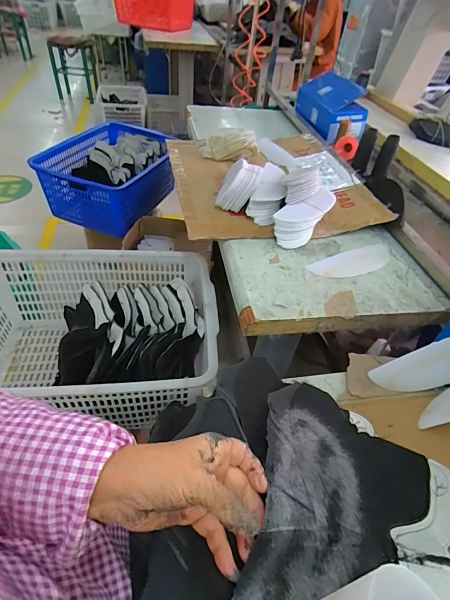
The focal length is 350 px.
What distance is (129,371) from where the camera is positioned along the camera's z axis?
706 mm

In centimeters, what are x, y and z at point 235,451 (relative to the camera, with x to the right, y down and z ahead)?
(0.9, 13.3, 30.4)

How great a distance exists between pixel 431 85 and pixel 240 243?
54.87 inches

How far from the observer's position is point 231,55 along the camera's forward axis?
2.437 m

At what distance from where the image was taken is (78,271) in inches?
35.96

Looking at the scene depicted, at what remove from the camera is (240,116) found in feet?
4.676

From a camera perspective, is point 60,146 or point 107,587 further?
point 60,146

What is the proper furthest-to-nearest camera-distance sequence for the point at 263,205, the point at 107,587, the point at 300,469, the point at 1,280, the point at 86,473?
the point at 1,280, the point at 263,205, the point at 107,587, the point at 300,469, the point at 86,473

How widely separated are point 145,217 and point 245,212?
0.809m

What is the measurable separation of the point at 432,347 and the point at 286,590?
1.316 ft

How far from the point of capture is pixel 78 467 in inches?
9.71

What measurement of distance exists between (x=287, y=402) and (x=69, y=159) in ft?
4.763

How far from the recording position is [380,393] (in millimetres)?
550

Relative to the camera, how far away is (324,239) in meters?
0.774

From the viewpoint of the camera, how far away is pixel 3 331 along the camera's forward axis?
0.921 meters

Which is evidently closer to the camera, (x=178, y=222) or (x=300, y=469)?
(x=300, y=469)

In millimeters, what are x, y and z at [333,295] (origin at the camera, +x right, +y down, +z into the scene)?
(201, -8, 640)

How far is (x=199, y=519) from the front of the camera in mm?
288

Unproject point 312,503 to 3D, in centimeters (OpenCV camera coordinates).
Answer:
(7.5, 17.5, 29.7)

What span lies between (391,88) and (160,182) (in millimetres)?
1131

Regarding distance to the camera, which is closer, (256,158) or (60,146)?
(256,158)

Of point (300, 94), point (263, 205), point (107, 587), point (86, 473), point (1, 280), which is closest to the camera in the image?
point (86, 473)

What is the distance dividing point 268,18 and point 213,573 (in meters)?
2.833
